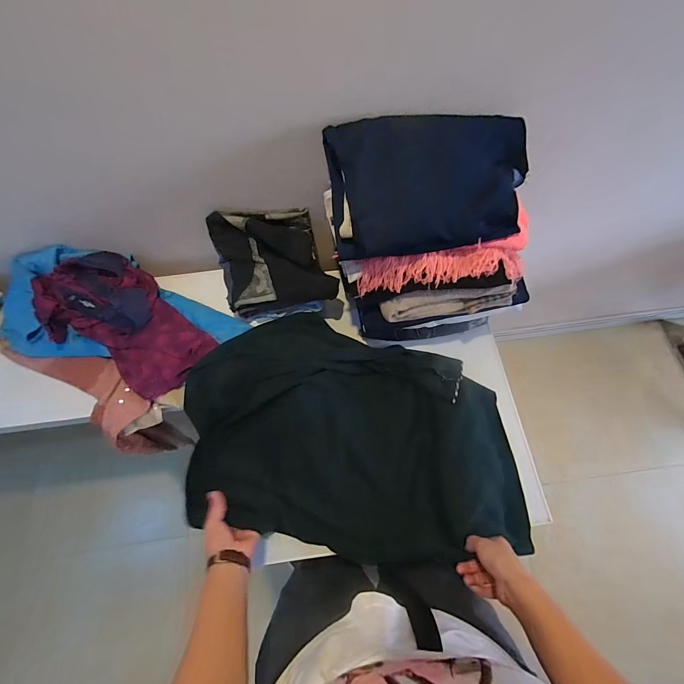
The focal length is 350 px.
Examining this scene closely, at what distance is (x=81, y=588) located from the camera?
1.394m

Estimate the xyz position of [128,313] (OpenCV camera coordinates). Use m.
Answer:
(-0.434, -0.058, 0.706)

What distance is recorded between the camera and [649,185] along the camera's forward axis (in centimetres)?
135.3

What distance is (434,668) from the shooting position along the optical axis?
261 millimetres

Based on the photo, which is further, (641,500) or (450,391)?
(641,500)

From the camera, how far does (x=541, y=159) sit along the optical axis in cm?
159.5

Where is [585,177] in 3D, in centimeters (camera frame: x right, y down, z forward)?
(106.4, -71.8, 151.6)

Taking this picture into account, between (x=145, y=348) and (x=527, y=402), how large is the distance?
1.456m

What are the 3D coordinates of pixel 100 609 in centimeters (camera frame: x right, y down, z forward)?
(-101.5, 112.1, 145.5)

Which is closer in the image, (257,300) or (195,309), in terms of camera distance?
(257,300)

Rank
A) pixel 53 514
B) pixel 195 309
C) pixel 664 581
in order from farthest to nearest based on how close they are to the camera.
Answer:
1. pixel 53 514
2. pixel 664 581
3. pixel 195 309

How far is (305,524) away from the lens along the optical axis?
650 millimetres

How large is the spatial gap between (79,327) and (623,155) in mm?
1938

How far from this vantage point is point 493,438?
0.693 metres

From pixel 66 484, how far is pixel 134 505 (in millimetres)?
288

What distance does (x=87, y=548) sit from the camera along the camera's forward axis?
1464mm

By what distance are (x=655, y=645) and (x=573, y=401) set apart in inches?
32.73

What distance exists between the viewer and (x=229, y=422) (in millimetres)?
692

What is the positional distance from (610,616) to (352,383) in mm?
1368

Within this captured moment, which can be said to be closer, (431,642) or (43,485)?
(431,642)

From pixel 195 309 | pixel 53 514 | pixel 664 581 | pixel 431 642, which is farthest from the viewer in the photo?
pixel 53 514

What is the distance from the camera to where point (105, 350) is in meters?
0.719

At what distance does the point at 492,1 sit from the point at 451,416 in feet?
5.881
